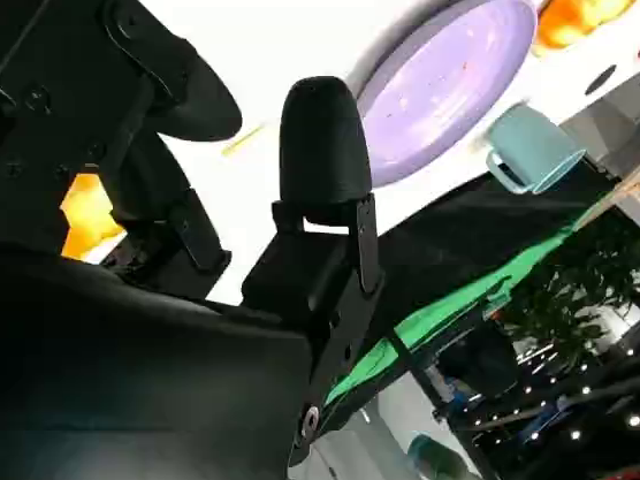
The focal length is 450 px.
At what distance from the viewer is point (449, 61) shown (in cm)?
36.7

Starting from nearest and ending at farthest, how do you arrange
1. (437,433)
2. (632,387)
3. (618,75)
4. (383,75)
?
(383,75), (618,75), (437,433), (632,387)

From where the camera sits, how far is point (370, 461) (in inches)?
65.05

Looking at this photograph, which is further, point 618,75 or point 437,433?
point 437,433

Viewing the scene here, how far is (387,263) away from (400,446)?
2.944ft

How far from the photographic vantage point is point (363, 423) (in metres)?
1.672

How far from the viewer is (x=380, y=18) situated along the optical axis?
280mm

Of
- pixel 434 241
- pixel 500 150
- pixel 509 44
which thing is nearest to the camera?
pixel 509 44

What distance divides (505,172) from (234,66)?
42.9cm

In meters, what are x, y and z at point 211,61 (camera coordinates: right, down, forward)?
(-0.057, -0.093, 0.233)

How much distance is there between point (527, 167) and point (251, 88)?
39.9cm

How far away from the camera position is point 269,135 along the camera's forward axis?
31.1cm

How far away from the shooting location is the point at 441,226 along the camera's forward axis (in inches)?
41.55

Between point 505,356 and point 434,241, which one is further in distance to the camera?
point 505,356

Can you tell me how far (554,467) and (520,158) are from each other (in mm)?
5893

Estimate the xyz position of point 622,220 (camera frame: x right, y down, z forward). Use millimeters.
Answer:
(2562, -166, 3785)

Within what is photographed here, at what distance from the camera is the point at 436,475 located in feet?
4.250

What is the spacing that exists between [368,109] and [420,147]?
0.149 m

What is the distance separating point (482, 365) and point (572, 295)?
5.677 feet

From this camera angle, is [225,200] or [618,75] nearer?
[225,200]

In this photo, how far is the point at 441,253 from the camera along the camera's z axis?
1011 millimetres

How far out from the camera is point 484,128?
550 mm

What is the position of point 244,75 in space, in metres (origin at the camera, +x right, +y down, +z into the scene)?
(-0.043, -0.094, 0.254)
